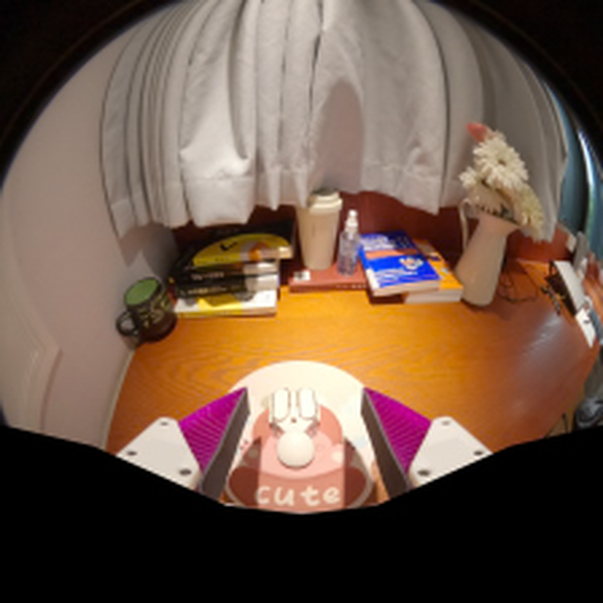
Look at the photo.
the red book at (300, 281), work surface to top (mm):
27
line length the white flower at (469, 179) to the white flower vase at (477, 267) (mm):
197
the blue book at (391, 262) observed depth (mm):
469
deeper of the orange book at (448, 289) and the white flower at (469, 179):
orange book
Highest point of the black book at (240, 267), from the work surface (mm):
75
